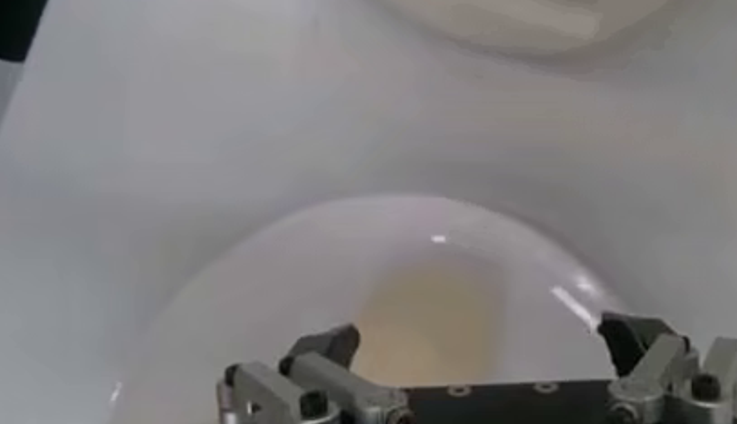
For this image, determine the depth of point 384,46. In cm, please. Roughly 39.0 cm
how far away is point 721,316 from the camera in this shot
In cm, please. Roughly 37.0 cm
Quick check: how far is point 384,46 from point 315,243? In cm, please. Roughly 13.8 cm
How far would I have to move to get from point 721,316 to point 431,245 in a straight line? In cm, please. Roughly 20.3 cm
